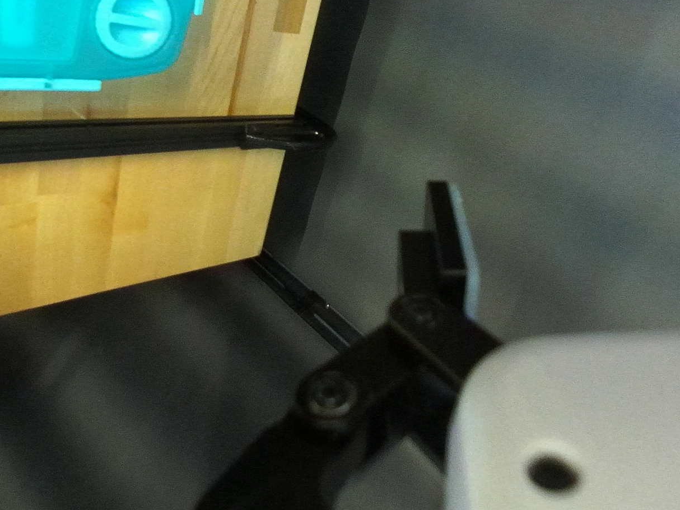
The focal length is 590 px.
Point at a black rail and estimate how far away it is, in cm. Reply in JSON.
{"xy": [80, 140], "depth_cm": 39.8}
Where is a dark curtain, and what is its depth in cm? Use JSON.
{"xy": [618, 107], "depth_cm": 50.3}
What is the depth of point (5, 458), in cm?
57.0
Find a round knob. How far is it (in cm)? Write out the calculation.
Location: (132, 18)
Opposite edges: (95, 19), (172, 19)
Size in the image = 172 − 95 = 77 px
Real size ≈ 4.0 cm
Distance from the camera = focal length × real size ÷ size in the image = 590 × 4.0 ÷ 77 = 30.6 cm
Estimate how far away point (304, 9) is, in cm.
48.8
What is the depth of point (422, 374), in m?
0.109
